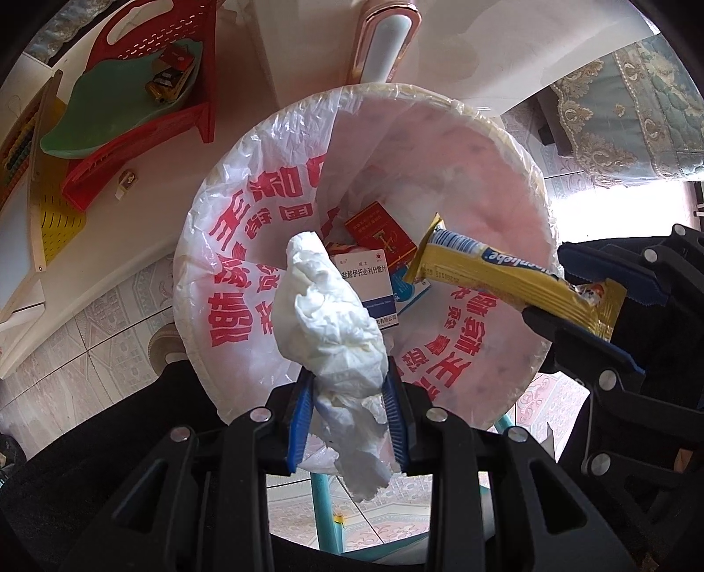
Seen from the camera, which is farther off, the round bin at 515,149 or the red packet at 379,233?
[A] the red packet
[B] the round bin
[A] the red packet
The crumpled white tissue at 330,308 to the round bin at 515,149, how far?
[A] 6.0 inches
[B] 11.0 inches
[A] 6.0 inches
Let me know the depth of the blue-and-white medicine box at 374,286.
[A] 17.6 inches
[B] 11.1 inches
[B] 11.1 inches
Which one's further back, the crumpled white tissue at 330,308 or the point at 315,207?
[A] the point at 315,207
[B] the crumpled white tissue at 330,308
[A] the point at 315,207
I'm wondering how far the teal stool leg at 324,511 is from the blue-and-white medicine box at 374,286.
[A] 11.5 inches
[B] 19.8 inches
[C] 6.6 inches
[A] 11.5 inches
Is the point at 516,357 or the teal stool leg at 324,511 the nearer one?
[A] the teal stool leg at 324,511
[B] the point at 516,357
[B] the point at 516,357
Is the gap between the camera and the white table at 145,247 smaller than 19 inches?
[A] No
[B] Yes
[B] Yes
